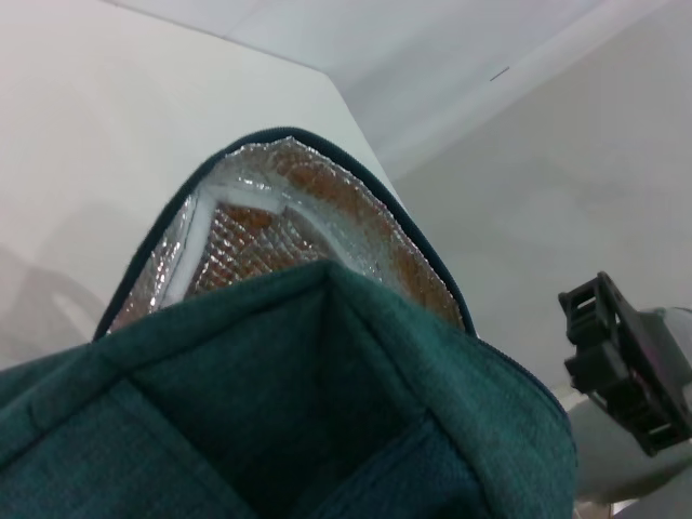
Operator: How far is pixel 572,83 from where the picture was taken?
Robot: 56.4 inches
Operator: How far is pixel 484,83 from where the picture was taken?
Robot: 47.1 inches
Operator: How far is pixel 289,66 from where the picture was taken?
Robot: 29.2 inches
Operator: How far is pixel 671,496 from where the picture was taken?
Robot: 31.3 inches
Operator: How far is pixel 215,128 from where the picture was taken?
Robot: 21.2 inches
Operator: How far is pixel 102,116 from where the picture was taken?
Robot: 16.7 inches
